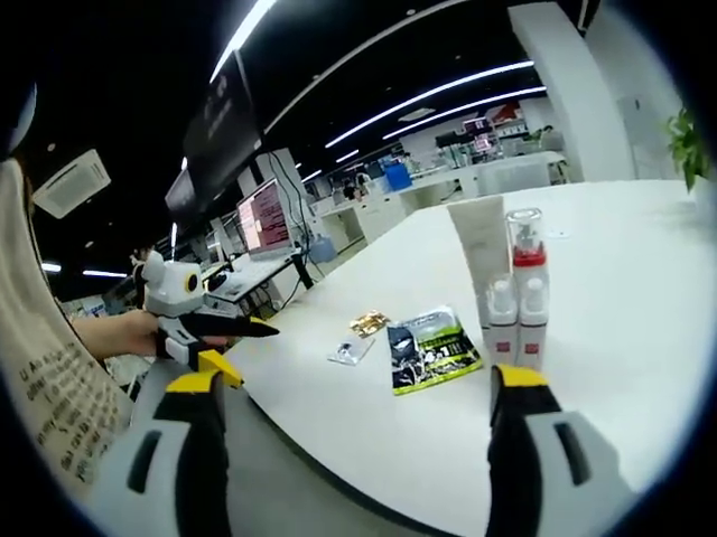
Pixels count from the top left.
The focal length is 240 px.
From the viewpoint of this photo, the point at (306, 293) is 28.6 inches away.
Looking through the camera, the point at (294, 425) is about 10.2 inches away.
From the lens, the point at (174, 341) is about 7.0 inches away.
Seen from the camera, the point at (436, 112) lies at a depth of 182.2 inches.
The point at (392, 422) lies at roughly 8.7 inches from the camera.
